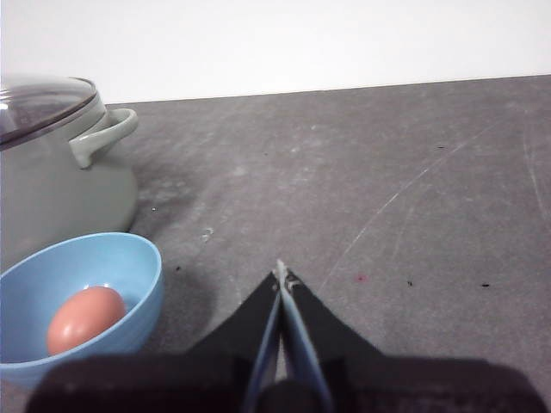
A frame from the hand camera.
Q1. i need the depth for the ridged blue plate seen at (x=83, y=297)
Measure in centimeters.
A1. 26.8 centimeters.

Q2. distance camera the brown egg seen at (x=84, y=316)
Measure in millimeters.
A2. 255 millimeters.

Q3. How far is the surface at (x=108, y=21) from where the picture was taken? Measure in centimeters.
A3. 77.8 centimeters.

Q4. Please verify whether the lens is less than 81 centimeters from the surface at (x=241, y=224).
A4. Yep.

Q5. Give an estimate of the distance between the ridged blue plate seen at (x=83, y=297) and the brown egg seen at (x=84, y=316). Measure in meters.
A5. 0.018 meters.

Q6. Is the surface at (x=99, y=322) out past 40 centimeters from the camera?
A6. Nope.

